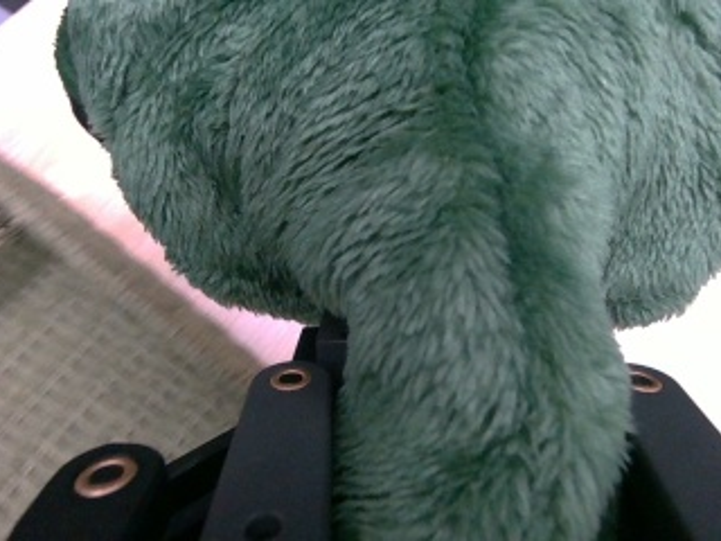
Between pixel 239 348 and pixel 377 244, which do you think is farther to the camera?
pixel 239 348

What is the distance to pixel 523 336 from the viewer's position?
0.06m

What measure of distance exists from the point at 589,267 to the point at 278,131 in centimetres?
5.1

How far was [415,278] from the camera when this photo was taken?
67mm

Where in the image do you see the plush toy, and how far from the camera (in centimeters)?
(456, 226), 6.6 centimeters

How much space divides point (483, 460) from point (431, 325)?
18 mm

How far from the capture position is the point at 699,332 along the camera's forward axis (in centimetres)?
27.5

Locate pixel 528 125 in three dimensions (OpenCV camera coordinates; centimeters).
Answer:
(2.4, -2.1, 6.9)

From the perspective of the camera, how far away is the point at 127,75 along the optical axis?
8.4 centimetres

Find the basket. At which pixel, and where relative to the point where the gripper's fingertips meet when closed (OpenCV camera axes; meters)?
(16, 373), offset (-0.208, 0.050, 0.171)

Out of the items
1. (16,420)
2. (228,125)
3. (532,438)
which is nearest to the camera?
(532,438)

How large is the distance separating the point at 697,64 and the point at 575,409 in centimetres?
5.9

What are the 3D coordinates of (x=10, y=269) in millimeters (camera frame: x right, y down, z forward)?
(-208, -1, 304)

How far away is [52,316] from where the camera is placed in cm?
29.3

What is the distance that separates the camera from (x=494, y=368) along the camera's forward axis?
0.06m

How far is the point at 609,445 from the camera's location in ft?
0.20

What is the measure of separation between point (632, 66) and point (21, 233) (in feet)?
1.13

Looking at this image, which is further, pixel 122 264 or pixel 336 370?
pixel 122 264

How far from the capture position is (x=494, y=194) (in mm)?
67
